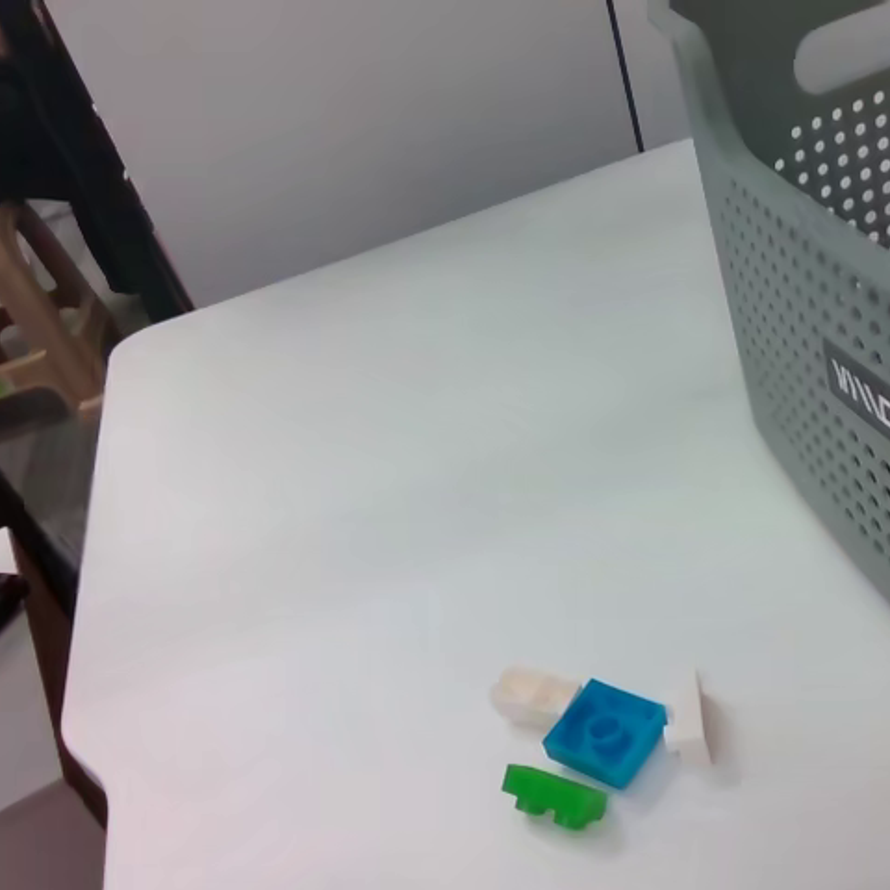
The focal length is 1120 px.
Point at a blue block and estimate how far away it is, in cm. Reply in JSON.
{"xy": [605, 737], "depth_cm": 38.1}
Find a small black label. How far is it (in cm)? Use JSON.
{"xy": [857, 388], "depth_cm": 34.7}
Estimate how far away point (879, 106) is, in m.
0.483
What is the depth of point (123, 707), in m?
0.469
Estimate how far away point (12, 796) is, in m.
0.738
